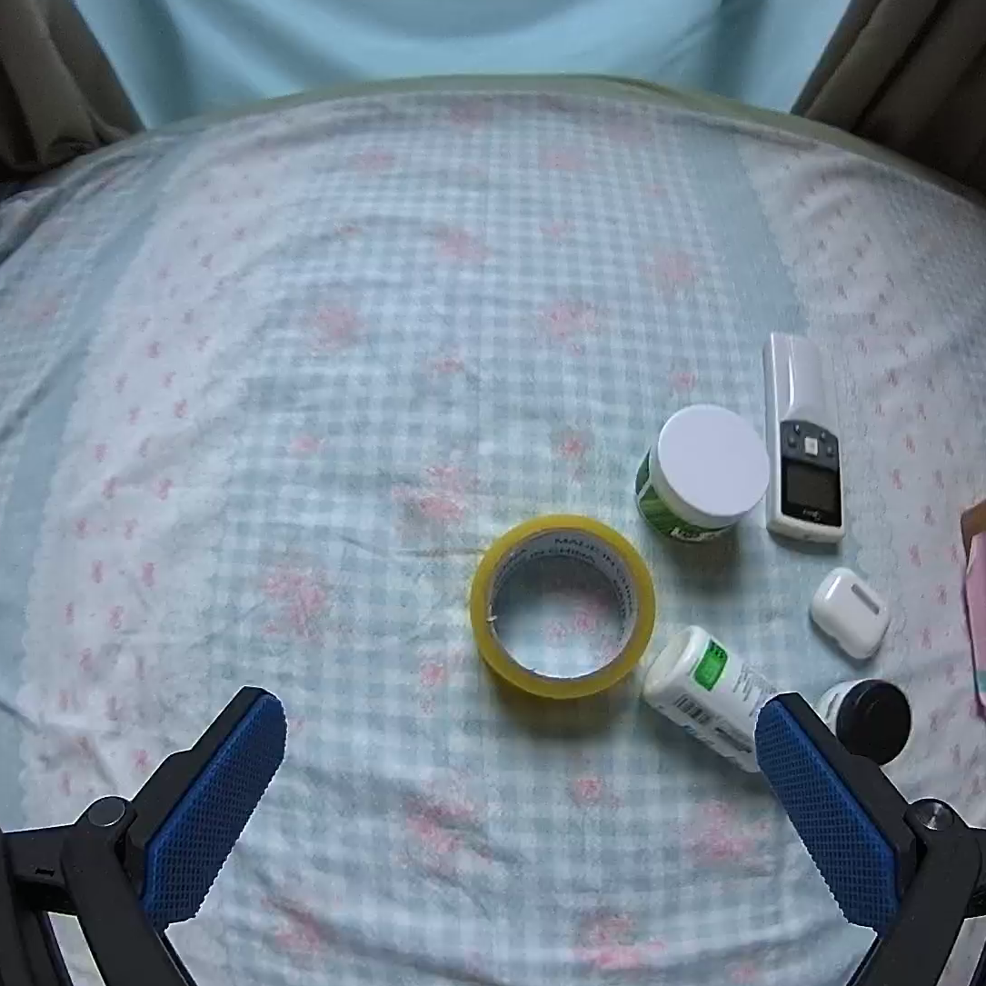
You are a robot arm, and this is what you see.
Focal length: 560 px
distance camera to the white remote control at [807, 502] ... 33.1 cm
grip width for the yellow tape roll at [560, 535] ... 9.4 cm
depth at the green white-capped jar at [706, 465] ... 29.4 cm
